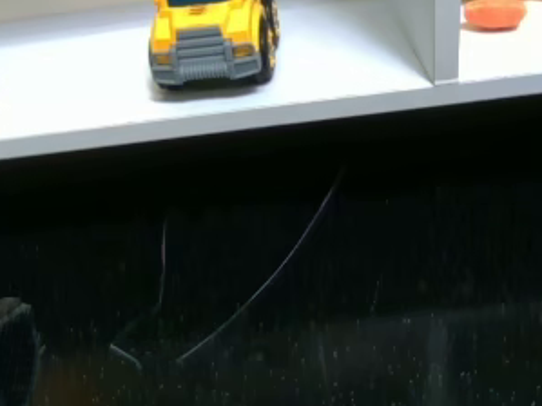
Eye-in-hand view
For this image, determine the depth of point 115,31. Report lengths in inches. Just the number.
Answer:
16.1
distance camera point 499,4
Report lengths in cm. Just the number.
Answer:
31.6
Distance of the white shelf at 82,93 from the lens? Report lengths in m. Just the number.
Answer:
0.332
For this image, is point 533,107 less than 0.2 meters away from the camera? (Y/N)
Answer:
N.
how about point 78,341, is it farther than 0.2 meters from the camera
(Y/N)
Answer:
Y.
